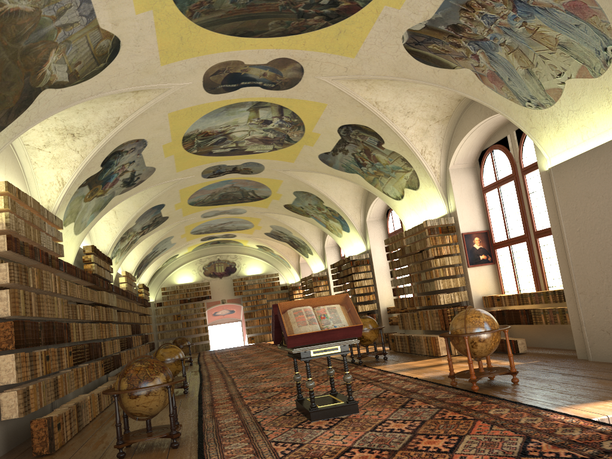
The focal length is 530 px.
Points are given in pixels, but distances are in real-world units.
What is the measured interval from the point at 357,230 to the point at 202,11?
14.6 m

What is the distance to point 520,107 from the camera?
35.9 ft

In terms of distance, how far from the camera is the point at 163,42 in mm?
10195

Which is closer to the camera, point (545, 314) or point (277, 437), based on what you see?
point (277, 437)

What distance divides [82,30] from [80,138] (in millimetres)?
4502

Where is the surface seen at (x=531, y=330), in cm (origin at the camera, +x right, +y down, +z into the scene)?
(593, 238, 1393)

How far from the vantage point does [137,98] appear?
12129 mm

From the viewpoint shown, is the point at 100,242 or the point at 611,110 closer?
the point at 611,110

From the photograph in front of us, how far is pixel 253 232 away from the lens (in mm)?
34077

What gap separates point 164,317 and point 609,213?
105 ft

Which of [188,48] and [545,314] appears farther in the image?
[545,314]

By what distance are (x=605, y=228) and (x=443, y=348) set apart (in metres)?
6.04

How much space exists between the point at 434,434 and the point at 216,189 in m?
17.7

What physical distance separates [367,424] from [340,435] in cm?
64

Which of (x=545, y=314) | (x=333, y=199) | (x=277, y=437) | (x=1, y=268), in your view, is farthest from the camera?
(x=333, y=199)

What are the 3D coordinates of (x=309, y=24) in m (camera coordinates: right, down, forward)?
(0.08, -4.35, 10.72)

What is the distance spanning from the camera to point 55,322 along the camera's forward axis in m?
11.5

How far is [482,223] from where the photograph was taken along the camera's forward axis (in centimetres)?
1535

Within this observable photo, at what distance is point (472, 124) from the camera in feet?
45.7

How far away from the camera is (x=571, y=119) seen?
1008 centimetres

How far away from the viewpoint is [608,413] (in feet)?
21.5

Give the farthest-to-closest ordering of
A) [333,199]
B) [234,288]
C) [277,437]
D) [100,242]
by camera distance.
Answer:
1. [234,288]
2. [333,199]
3. [100,242]
4. [277,437]

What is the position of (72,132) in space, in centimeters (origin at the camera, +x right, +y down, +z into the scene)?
(-546, -251, 1239)
